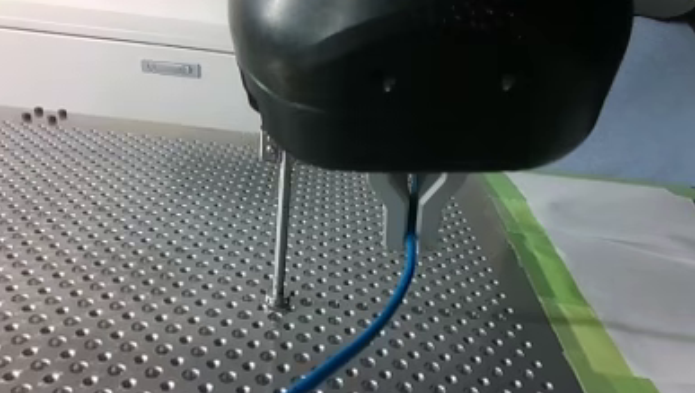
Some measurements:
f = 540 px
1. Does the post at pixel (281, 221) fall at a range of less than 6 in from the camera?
no
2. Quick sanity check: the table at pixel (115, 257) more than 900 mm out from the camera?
no
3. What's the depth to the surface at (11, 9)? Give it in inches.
approx. 46.9 in
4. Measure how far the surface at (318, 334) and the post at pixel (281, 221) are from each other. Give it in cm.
approx. 7.7 cm
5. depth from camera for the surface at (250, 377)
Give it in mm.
approx. 306 mm
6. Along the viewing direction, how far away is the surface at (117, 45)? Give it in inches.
approx. 44.6 in
